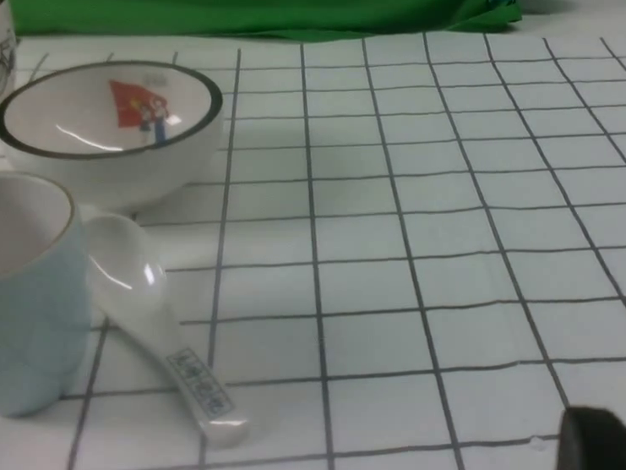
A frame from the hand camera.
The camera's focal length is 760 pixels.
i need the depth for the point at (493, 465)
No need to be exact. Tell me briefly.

Roughly 27 centimeters.

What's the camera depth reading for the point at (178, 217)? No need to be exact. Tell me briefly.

About 41 centimeters from the camera.

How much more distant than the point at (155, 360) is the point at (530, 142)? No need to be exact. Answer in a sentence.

The point at (530, 142) sits 15 centimeters further back.

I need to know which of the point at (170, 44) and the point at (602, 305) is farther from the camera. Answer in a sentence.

I'd go with the point at (170, 44).

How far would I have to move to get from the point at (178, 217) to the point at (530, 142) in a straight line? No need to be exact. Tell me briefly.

roughly 22 centimeters

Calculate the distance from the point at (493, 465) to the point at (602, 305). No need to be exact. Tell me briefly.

11 centimeters

